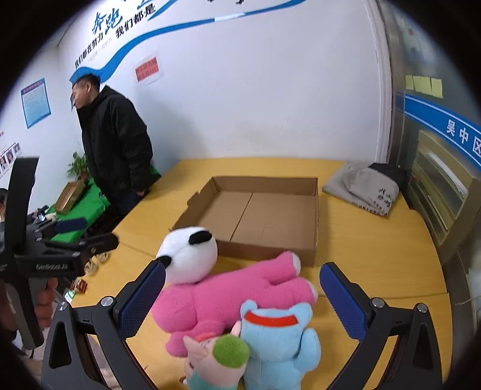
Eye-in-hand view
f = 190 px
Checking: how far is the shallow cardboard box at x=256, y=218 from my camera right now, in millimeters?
~658 millimeters
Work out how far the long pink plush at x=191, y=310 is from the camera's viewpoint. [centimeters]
~32 centimeters
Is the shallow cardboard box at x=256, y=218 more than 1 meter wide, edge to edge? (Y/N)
N
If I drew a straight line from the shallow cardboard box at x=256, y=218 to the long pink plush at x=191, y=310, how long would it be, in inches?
~16 inches
